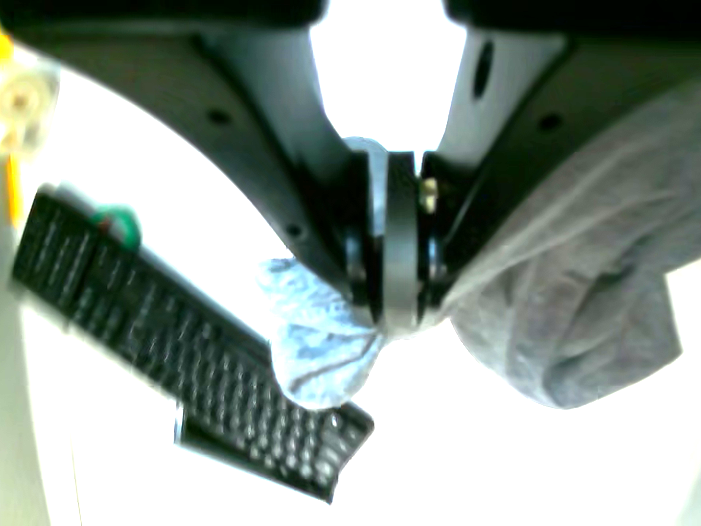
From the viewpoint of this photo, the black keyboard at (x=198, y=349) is 18.1in away.
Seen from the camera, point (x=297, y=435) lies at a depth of 18.4in.
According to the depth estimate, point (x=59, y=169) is 18.2in from the camera.
